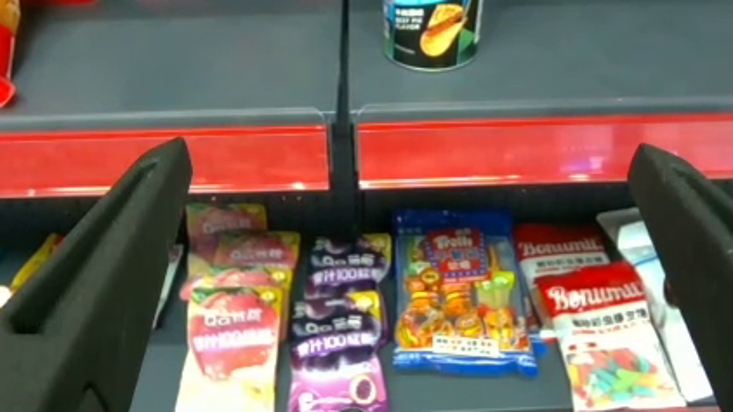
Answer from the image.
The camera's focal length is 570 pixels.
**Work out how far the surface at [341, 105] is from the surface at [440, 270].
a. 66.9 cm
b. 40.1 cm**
b.

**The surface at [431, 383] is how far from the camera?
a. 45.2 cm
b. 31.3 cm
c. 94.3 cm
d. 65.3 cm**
d.

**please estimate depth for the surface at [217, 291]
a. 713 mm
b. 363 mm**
a.

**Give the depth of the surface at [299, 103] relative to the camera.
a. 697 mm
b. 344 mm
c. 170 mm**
b.

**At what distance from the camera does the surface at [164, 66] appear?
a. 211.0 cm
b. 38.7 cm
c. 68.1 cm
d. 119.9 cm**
b.

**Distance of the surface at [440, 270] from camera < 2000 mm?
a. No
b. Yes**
b.

